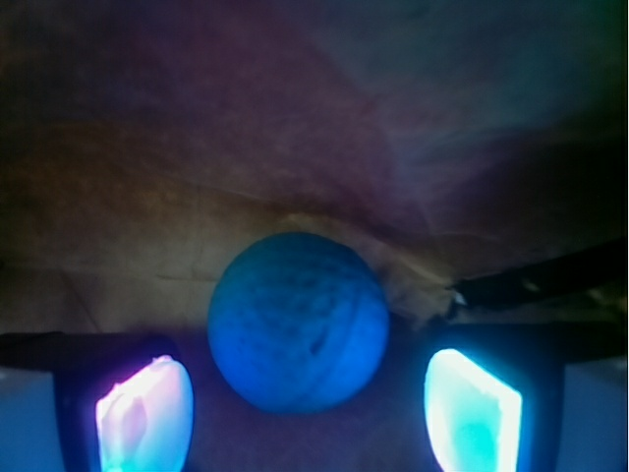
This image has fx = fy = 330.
Input: Compute the depth of the surface at 108,278 in camera coordinates. Round it.
Output: around 4 in
Input: Find which of the surface at 146,237 and the surface at 237,374 lies farther from the camera.
Output: the surface at 146,237
Input: Looking at this photo, what's the depth of the surface at 101,192? Round it.
Output: around 3 in
Input: Could you estimate how far the surface at 114,307 is from the camera? Round it.
Output: around 4 in
